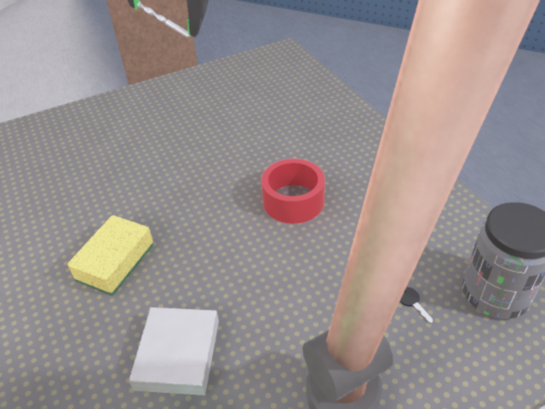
Query: Is the gap between the camera and the box seen at (x=175, y=351) smaller than 90 centimeters? Return a boolean.
Result: True
Query: From the camera, how far is the key seen at (x=413, y=301)?
Result: About 71 centimeters.
Query: What is the depth value of the surface at (x=235, y=388)?
Result: About 63 centimeters.
Query: Let me know the depth of the surface at (x=312, y=373).
Result: About 57 centimeters.
Query: Which is at a greater distance from the camera, the jar seen at (x=507, y=261) or the surface at (x=170, y=123)?
Result: The surface at (x=170, y=123).
